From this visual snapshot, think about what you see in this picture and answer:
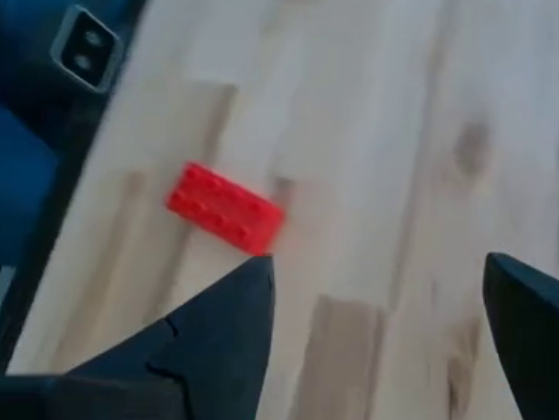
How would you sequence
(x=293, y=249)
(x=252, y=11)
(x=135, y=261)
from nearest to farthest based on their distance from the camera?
1. (x=293, y=249)
2. (x=135, y=261)
3. (x=252, y=11)

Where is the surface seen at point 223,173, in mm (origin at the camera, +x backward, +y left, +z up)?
(-312, 34, 23)

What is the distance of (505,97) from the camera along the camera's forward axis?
26.7 cm

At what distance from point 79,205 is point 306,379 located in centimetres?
18.9

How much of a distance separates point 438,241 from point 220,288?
0.640 ft

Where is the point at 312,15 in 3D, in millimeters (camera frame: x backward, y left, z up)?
(-325, -23, 131)

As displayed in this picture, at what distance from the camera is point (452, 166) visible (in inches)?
10.52

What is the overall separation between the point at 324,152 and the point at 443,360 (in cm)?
13.4

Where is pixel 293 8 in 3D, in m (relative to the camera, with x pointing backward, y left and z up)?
(-0.332, -0.009, 0.138)

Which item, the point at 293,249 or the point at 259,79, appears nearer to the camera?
the point at 293,249

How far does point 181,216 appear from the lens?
313 mm

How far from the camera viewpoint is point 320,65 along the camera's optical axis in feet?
1.023

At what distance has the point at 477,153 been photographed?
26.4 centimetres

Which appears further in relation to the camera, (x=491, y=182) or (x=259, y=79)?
(x=259, y=79)

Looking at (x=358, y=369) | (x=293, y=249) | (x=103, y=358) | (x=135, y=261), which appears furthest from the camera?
(x=135, y=261)

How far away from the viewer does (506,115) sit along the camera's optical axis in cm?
26.4

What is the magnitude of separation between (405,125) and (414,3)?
0.283ft

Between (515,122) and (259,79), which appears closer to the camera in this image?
(515,122)

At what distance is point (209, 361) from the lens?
0.070 m

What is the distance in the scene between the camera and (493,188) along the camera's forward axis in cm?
25.7

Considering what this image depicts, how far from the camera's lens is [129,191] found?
33.1 cm

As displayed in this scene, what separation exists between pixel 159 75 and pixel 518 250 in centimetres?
26.0

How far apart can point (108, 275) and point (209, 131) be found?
0.109 m
